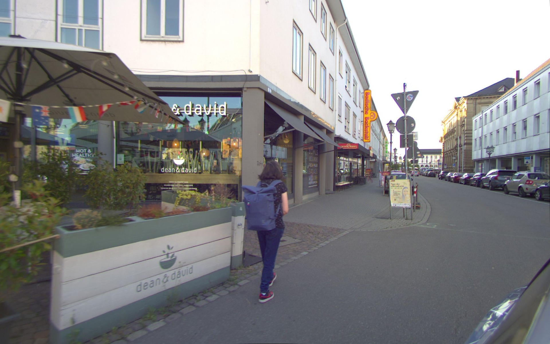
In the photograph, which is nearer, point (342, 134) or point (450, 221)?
point (450, 221)

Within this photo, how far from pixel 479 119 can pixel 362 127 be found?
1408 inches

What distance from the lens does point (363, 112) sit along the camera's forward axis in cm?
3368

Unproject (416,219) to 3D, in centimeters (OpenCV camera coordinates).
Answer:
(445, 149, 874)

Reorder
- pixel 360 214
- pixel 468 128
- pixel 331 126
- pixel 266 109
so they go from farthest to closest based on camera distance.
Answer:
pixel 468 128 > pixel 331 126 > pixel 266 109 > pixel 360 214

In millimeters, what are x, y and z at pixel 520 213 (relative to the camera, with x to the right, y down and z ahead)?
(8670, 1495, 9909)

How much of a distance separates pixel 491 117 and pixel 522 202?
132 ft

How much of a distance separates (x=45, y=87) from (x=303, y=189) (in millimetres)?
11011

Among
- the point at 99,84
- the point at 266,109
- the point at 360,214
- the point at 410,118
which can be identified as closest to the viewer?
the point at 99,84

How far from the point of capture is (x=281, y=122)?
1130cm

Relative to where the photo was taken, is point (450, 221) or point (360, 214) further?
point (360, 214)

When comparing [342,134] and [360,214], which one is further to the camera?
[342,134]

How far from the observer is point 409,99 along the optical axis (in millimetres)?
9498

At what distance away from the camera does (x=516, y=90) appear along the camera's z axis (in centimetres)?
3565

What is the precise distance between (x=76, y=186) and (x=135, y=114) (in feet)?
6.29

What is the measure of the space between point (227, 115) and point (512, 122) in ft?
142

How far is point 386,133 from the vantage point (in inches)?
3064

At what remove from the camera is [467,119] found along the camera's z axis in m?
63.9

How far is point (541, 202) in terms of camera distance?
13.6 meters

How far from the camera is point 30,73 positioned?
519cm

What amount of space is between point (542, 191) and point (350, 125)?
13416 mm

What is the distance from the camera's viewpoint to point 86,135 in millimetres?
11150

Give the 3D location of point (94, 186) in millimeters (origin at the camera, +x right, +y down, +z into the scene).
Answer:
(-3397, 324, 5460)
